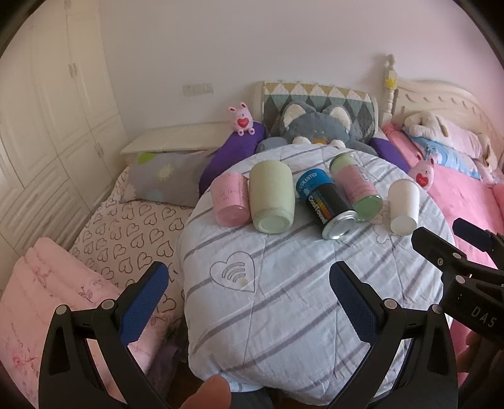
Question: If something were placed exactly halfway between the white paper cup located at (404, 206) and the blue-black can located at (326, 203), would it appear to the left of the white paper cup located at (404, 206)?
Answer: Yes.

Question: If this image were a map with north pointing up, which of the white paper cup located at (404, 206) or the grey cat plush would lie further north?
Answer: The grey cat plush.

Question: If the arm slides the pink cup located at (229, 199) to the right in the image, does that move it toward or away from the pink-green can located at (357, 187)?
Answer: Toward.

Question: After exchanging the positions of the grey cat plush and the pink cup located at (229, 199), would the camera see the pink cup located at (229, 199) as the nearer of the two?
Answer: No.

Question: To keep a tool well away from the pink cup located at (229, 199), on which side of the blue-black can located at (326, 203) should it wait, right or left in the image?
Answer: Right.

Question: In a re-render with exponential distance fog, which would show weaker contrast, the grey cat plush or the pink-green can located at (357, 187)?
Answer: The grey cat plush.

